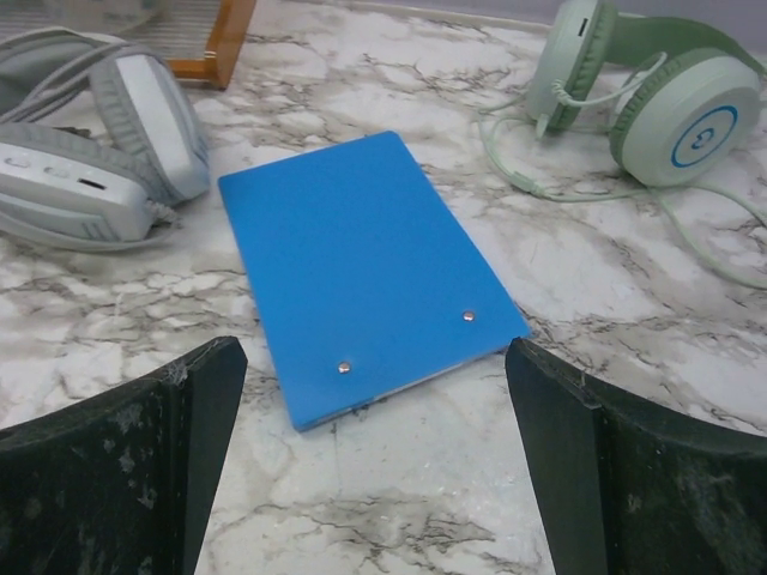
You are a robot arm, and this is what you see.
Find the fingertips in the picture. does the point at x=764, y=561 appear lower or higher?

lower

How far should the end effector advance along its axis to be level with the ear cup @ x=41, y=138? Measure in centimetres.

17.5 centimetres

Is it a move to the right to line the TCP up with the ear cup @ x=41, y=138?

no

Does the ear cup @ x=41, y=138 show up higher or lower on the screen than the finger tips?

higher

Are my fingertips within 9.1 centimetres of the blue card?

no

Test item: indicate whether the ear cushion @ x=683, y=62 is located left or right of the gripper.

right

